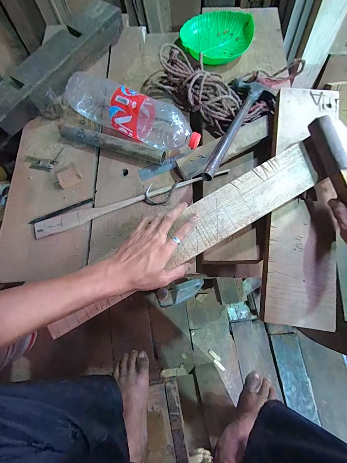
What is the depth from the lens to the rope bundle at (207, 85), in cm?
48.8
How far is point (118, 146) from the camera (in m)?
0.452
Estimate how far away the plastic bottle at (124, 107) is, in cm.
46.1
